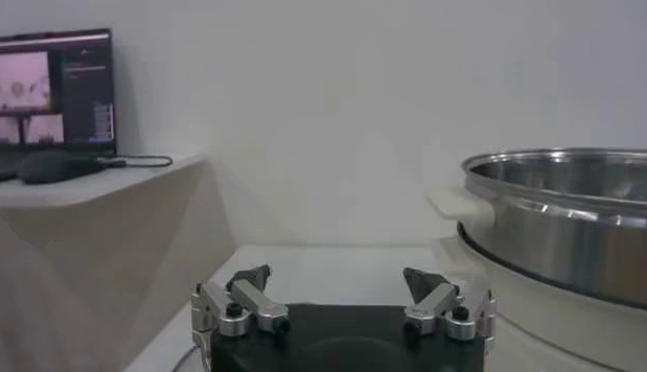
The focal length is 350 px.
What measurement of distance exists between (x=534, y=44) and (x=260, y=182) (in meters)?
0.59

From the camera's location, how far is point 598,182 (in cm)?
43.8

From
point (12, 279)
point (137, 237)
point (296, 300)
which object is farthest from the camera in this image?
point (12, 279)

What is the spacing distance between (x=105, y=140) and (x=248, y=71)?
0.34 m

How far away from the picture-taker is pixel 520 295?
0.946 ft

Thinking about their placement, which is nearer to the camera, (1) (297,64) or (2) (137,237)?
(1) (297,64)

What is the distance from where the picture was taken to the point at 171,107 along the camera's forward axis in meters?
0.74

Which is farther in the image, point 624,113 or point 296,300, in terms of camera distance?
point 624,113

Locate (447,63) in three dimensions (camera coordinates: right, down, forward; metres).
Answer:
(0.233, -0.230, 0.642)

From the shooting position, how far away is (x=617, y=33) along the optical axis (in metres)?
0.58

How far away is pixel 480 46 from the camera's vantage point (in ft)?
2.06

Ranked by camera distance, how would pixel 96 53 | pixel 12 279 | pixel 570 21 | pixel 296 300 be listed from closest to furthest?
1. pixel 296 300
2. pixel 570 21
3. pixel 96 53
4. pixel 12 279

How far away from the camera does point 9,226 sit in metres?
0.87

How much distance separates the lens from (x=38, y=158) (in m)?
0.48

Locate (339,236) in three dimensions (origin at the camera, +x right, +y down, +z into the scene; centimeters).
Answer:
(3.4, 10.9, 73.9)

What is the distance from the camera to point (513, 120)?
2.115ft

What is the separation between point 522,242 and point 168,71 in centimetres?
72.2

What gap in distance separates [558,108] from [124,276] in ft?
3.36

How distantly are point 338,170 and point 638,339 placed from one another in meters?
0.53

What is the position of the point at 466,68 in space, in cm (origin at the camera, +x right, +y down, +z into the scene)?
(26.7, -21.9, 63.9)

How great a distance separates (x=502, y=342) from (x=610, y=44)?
0.58m

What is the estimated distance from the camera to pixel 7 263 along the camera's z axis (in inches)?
35.10
